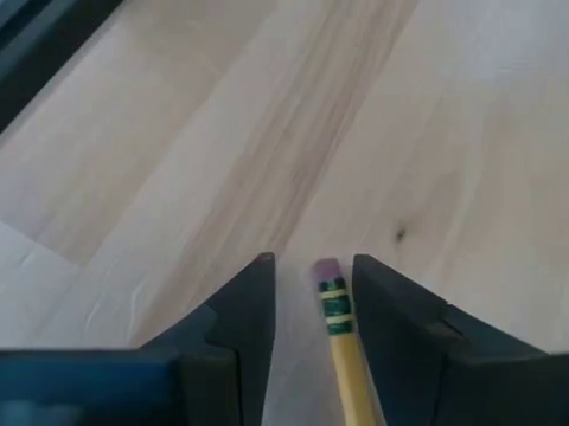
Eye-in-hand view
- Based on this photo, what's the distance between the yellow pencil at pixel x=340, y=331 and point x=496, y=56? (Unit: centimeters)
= 11.9
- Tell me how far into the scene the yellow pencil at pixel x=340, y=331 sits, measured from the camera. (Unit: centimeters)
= 10.4
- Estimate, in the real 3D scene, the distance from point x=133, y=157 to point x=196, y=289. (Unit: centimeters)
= 4.6
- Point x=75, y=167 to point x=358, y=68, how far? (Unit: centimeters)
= 10.0
